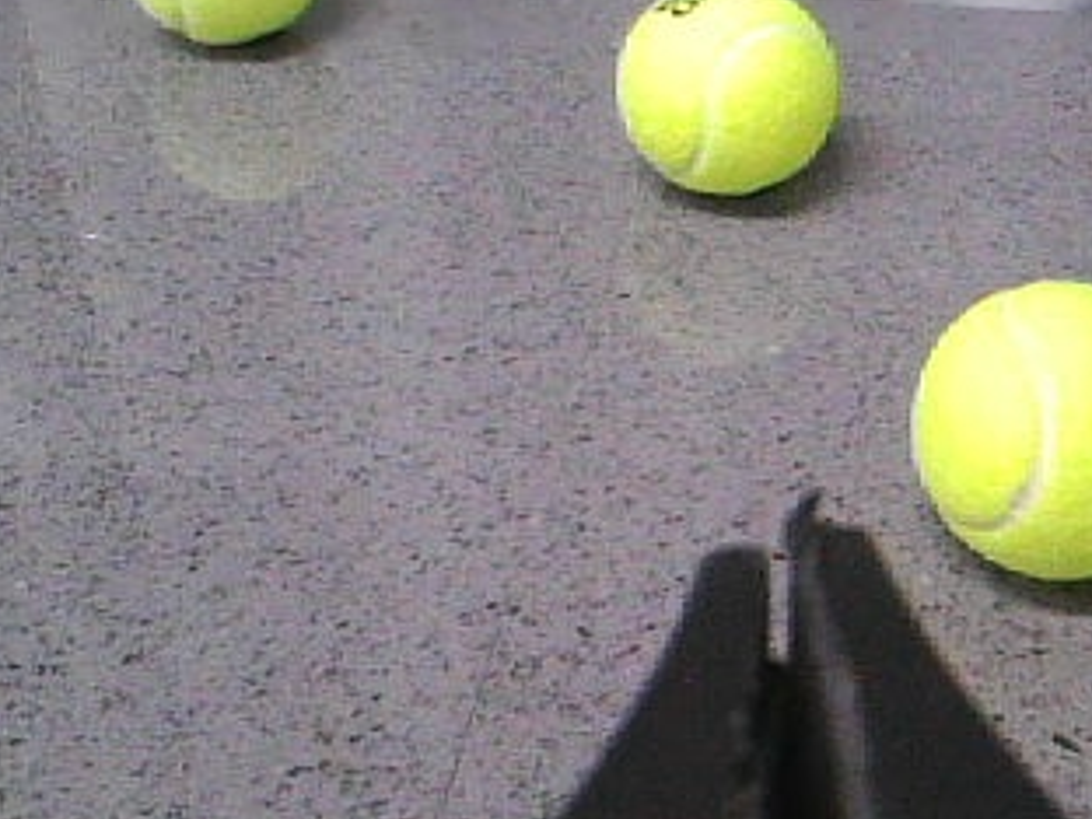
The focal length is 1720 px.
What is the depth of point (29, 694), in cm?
36.0
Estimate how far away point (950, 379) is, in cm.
38.6
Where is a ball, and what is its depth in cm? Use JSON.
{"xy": [1062, 432], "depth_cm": 36.5}
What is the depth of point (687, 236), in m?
0.520
